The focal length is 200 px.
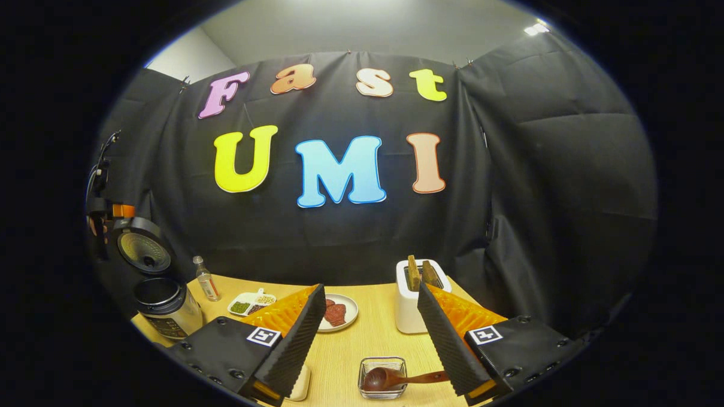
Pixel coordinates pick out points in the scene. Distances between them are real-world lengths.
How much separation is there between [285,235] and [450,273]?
768 millimetres

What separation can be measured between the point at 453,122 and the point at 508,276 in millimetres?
868

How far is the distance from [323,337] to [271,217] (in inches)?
22.13

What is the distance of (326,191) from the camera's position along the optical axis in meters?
0.762

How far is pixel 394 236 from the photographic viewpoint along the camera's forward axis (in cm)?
77.9

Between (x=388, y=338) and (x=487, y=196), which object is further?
(x=487, y=196)

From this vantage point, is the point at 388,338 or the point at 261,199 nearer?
the point at 388,338

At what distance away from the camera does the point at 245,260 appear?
0.731 m

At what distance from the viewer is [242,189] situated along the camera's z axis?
2.368 feet

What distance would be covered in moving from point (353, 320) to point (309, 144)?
2.417 ft

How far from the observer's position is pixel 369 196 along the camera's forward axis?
77.0 centimetres

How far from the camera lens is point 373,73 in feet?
2.569

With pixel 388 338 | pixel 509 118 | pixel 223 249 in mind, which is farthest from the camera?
pixel 223 249

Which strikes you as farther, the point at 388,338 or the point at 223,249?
the point at 223,249

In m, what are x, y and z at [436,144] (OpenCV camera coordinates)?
(0.336, -0.308, 0.798)

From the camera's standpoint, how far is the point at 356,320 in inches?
17.72

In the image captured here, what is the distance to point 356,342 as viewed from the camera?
0.352 m

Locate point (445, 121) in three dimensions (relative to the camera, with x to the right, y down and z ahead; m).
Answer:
(0.406, -0.460, 0.806)

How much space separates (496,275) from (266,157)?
118.5 cm

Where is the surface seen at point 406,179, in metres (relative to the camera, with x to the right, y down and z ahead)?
(0.185, -0.116, 0.786)

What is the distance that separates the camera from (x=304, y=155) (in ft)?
2.451

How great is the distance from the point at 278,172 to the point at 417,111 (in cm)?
70.5

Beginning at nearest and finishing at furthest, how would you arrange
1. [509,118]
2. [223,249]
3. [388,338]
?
[388,338] < [509,118] < [223,249]
